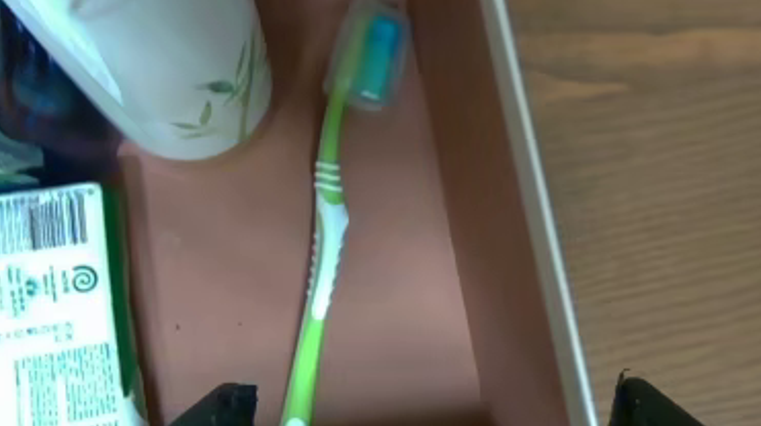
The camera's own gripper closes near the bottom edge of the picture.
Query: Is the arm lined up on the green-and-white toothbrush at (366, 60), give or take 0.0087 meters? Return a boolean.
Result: false
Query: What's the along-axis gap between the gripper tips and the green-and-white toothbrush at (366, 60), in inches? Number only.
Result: 6.2
